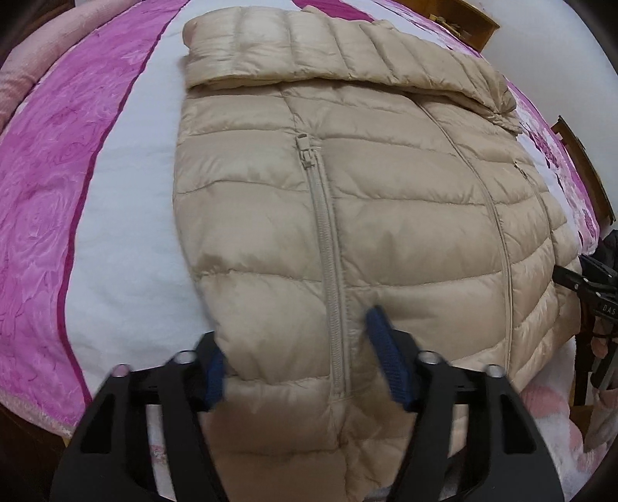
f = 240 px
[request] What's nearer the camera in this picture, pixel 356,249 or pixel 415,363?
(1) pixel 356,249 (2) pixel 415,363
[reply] (2) pixel 415,363
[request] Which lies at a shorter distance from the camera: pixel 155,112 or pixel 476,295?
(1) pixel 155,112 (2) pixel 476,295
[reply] (2) pixel 476,295
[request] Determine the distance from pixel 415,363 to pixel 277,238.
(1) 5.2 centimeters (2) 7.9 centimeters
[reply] (2) 7.9 centimeters
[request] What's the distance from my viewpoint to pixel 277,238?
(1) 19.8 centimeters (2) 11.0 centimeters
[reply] (2) 11.0 centimeters
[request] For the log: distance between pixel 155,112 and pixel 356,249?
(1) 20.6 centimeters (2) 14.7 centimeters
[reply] (1) 20.6 centimeters
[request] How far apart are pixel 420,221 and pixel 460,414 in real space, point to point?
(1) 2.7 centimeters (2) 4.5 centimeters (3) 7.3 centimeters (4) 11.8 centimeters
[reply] (4) 11.8 centimeters
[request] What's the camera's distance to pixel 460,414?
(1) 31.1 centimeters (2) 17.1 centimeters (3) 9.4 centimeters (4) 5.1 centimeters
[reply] (3) 9.4 centimeters
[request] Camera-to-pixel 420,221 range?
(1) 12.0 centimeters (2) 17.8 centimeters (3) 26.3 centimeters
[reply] (1) 12.0 centimeters
